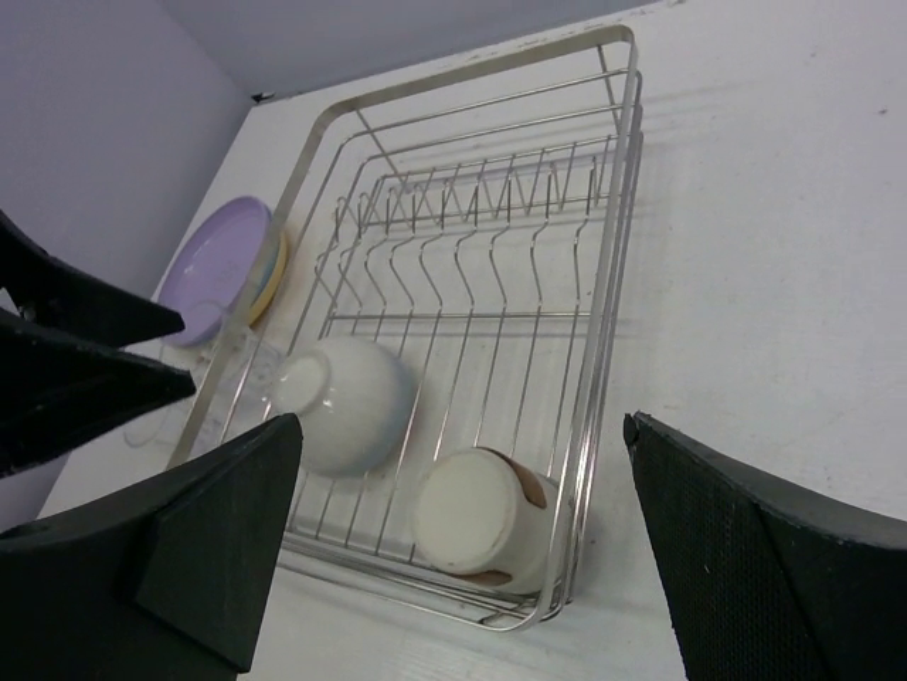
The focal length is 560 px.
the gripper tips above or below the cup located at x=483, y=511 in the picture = above
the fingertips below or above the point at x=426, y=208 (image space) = below
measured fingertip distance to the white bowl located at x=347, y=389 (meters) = 0.268
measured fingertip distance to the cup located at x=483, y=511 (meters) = 0.142
